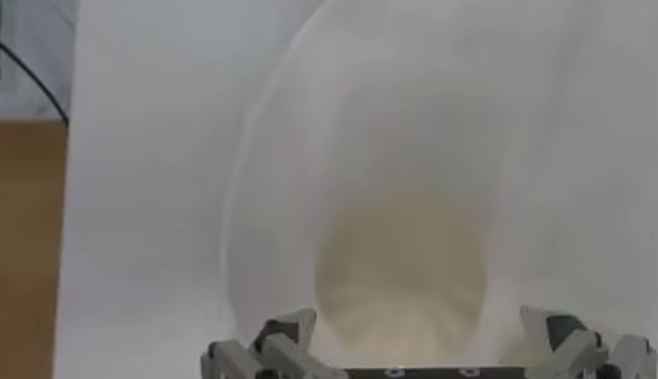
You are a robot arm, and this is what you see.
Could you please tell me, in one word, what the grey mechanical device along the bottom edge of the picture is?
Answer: Gripper
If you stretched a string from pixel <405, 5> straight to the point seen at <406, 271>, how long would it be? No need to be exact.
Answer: 5 inches
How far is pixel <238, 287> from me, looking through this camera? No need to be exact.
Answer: 9 inches
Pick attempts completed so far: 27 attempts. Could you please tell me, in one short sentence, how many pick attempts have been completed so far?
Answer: So far, 27 pick attempts have been completed.
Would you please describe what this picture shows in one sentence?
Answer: A gripper's jaws reach in from the bottom edge over a large whitish round-rimmed object with a beige round area inside it, on a white surface with a brown area at the left.
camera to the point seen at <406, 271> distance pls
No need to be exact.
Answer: 10 inches
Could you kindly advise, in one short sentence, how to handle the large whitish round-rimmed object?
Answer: Please hold it gently by its rim and keep it level.
